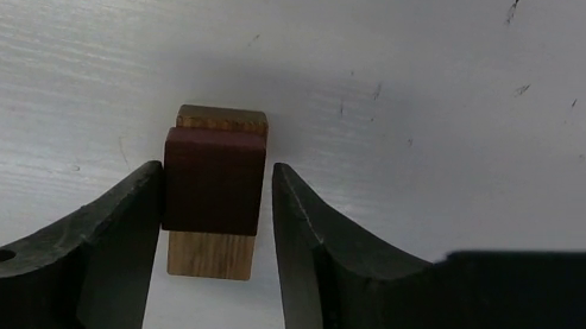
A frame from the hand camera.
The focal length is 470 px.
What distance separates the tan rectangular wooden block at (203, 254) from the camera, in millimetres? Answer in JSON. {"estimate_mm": 161}
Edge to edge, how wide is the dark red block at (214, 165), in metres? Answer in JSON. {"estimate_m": 0.029}
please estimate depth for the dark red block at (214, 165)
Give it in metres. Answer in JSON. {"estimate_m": 0.139}
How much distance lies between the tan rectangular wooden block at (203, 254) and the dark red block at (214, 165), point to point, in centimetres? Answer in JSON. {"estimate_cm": 4.0}
